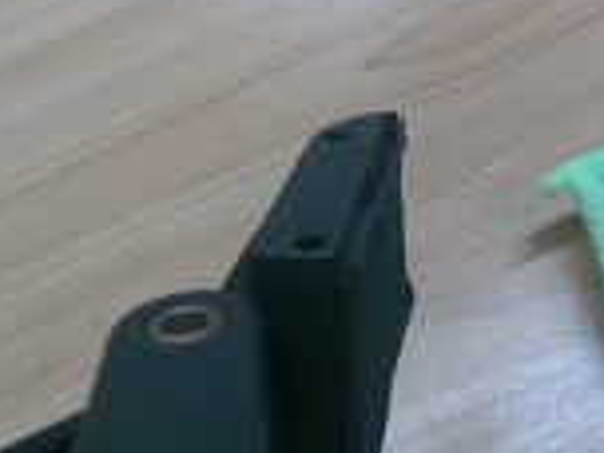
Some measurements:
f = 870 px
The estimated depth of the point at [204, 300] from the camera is eight centimetres.
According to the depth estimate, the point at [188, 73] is twenty centimetres from the camera.
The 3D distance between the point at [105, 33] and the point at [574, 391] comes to thirteen centimetres.
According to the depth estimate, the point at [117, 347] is eight centimetres from the camera.
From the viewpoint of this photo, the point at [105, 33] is twenty-one centimetres away.
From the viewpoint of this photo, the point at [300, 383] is eight centimetres away.
